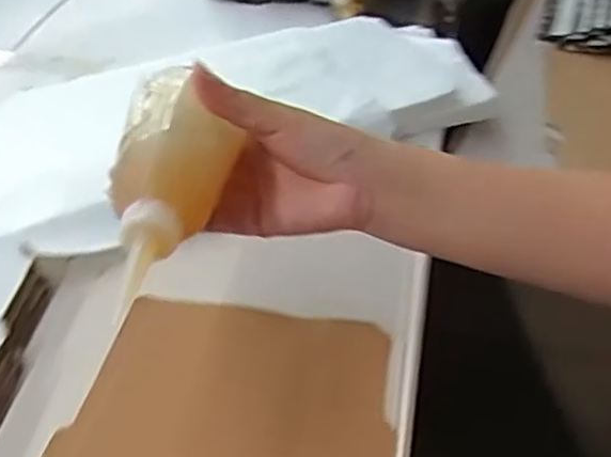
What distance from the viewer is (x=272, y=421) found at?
60.3 cm

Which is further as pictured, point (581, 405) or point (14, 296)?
point (581, 405)

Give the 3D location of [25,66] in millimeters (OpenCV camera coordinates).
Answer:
(-291, -168, 756)

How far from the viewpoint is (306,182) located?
0.43 metres

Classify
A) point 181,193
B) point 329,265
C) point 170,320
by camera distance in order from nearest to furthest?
point 181,193 < point 329,265 < point 170,320

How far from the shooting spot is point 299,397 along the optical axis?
1.970 ft

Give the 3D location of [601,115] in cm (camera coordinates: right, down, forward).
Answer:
(32.8, -12.5, 86.7)

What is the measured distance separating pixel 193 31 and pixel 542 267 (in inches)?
22.78

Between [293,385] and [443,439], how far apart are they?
30.0 centimetres

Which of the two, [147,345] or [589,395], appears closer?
[147,345]

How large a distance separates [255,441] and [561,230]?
30.2 centimetres

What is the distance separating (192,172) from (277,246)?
0.08 meters

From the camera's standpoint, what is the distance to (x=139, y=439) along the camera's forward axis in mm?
590

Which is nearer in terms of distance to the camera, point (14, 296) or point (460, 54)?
point (14, 296)

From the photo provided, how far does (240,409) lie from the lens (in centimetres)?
60.1

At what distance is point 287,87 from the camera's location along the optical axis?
70.4 centimetres

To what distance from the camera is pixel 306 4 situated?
855mm

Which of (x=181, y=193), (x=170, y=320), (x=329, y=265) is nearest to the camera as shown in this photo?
(x=181, y=193)

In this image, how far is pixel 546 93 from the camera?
2.809 ft

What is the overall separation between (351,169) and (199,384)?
0.26 metres

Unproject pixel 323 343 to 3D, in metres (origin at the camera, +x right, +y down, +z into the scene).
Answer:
(0.013, 0.090, 0.585)

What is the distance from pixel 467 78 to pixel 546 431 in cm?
38.5

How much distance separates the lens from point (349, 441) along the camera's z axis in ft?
1.99
